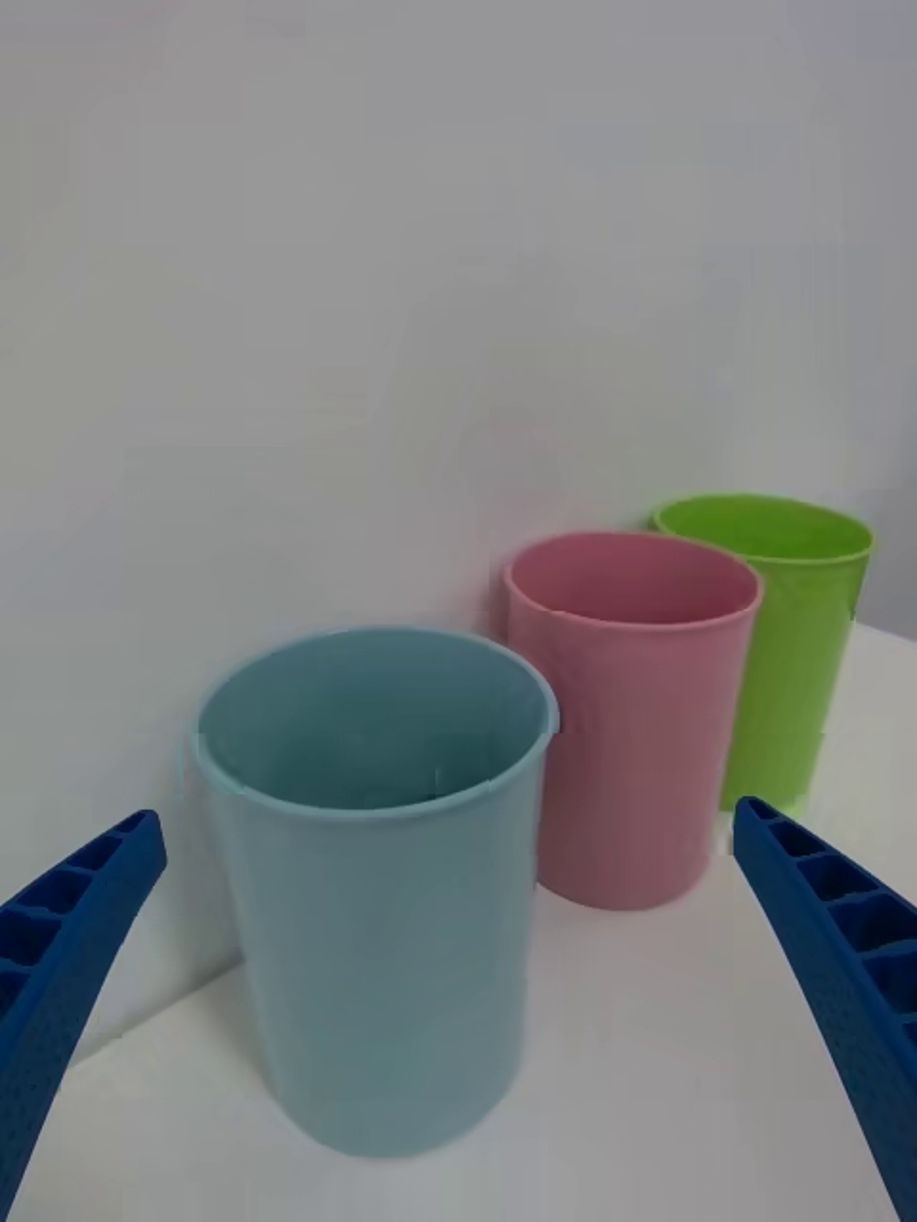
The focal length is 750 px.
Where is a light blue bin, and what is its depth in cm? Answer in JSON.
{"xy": [363, 919], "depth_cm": 30.2}
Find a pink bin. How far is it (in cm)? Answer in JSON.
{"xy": [629, 726], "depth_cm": 45.7}
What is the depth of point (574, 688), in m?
0.459
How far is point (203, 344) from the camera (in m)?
0.359
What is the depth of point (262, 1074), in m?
0.416
